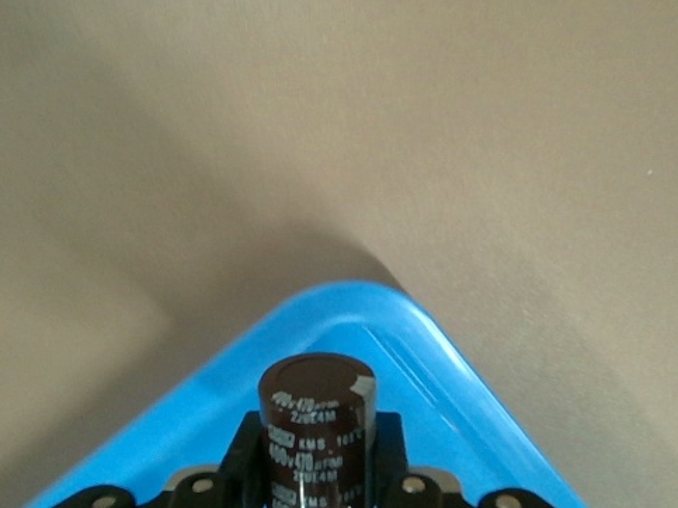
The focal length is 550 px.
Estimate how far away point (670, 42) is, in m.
0.201
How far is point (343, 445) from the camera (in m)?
0.126
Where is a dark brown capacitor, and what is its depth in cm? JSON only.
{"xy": [317, 397], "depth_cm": 12.4}
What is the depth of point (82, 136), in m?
0.193
